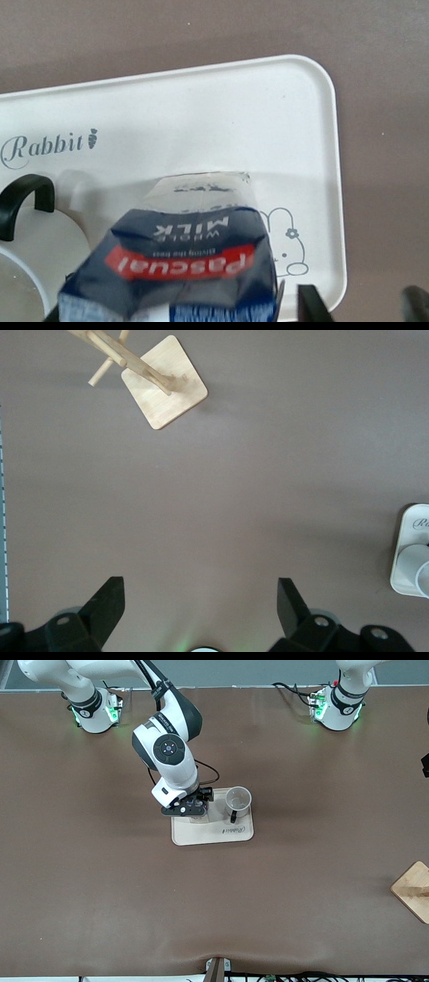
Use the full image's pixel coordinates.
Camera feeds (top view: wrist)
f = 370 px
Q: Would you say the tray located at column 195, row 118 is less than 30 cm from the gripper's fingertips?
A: yes
